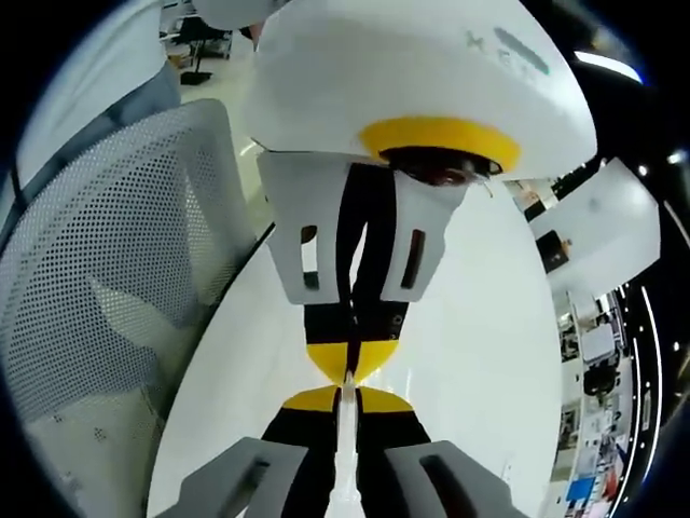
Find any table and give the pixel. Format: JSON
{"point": [473, 357]}
